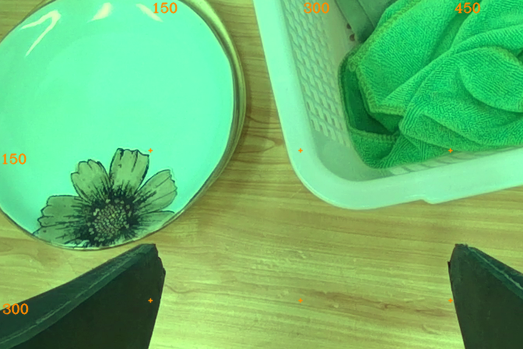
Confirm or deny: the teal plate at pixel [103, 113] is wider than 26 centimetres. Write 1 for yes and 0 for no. 0
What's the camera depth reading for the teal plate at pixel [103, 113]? 37.5 centimetres
